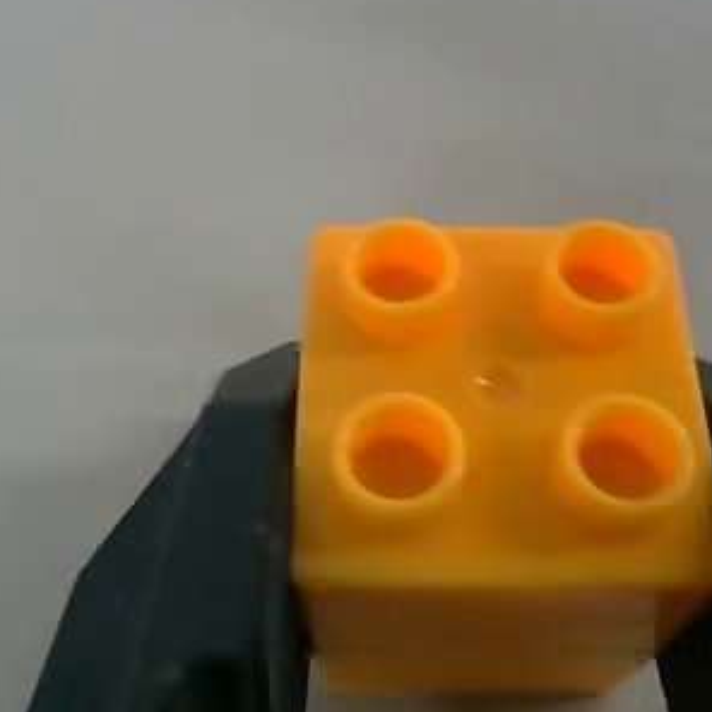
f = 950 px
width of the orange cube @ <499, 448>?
Around 31 mm.
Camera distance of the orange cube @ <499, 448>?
Around 72 mm.
